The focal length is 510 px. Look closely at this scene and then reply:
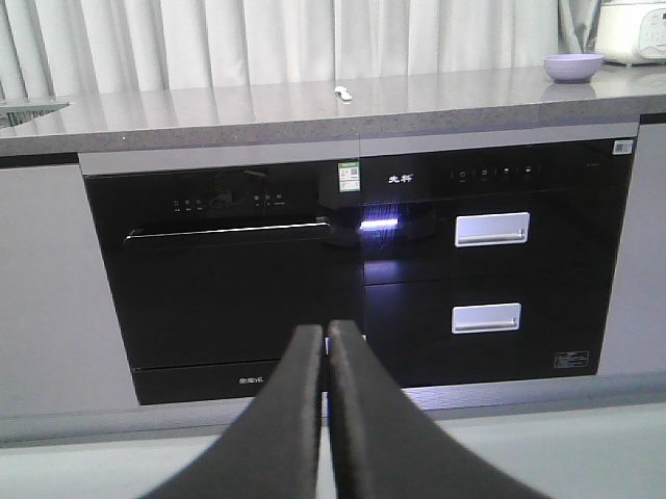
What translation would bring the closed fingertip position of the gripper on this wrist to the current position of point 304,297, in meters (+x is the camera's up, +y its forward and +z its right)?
(-0.134, 1.115, -0.037)

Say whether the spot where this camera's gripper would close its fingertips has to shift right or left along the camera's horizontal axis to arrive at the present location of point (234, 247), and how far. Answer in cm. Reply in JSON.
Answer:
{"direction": "left", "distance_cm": 19.2}

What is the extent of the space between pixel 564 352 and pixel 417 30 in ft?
3.311

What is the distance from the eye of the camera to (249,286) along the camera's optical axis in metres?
1.214

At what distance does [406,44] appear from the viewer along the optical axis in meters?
1.627

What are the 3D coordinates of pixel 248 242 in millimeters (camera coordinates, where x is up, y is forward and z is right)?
(-31, 1158, -160)

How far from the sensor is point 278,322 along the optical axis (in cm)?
126.0

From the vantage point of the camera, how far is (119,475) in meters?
1.271

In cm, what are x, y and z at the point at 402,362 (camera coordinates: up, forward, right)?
(-33.9, 132.6, 20.8)

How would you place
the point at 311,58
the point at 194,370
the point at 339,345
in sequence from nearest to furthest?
the point at 339,345
the point at 194,370
the point at 311,58

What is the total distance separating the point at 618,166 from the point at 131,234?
1067 mm

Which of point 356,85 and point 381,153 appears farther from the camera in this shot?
point 356,85

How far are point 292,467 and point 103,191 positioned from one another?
1149 millimetres

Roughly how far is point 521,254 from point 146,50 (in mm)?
1254

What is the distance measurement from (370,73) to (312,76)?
18.6 centimetres

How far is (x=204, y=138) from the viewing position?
3.529ft

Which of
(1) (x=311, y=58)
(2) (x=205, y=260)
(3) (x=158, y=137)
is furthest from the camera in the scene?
(1) (x=311, y=58)

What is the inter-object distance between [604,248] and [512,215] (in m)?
0.238

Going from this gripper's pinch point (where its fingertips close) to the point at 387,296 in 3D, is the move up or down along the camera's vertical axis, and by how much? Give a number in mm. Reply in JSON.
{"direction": "down", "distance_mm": 132}

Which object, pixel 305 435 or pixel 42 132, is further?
pixel 42 132

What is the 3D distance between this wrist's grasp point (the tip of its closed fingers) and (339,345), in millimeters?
14

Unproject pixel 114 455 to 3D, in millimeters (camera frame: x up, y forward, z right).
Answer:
(-574, 1331, -517)

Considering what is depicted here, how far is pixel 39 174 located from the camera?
1.067 m

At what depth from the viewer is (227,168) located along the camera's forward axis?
1.108 m

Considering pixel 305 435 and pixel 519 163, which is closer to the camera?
pixel 305 435

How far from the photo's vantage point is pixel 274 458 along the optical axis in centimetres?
6.8

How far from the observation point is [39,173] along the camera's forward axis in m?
1.067
